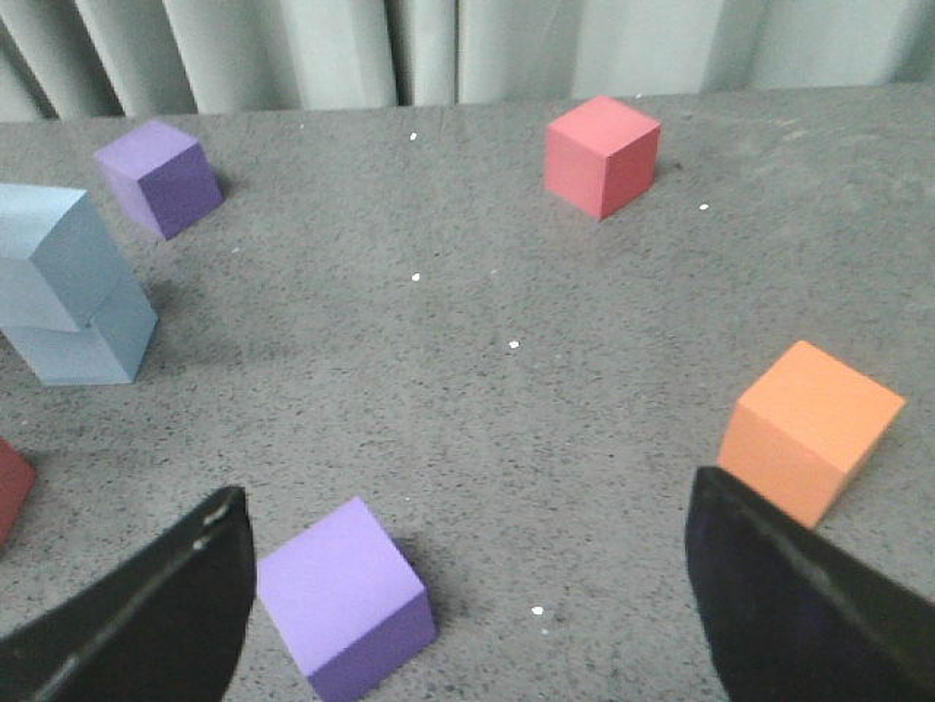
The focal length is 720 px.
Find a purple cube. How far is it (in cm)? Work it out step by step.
Pixel: (346, 597)
Edges: (300, 535), (392, 672)
Apparent size = √((392 − 300)² + (672 − 535)²) = 165 px
Physical size ≈ 8.0 cm
Distance from the camera = focal length × physical size ÷ apparent size = 720 × 8.0 ÷ 165 = 34.9 cm
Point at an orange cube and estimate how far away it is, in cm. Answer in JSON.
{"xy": [808, 427], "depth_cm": 35.9}
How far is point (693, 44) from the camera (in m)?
0.653
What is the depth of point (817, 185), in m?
0.579
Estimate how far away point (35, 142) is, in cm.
68.3
